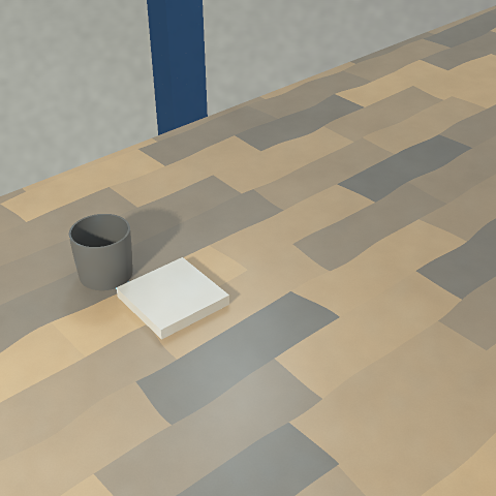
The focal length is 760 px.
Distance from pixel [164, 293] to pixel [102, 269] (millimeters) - 50mm
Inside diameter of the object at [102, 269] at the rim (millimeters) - 43mm
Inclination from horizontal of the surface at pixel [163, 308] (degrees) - 0°
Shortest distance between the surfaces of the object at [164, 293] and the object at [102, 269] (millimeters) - 9mm
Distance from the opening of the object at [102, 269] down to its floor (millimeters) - 38mm
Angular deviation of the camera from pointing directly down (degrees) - 54°
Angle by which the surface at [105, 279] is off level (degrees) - 86°
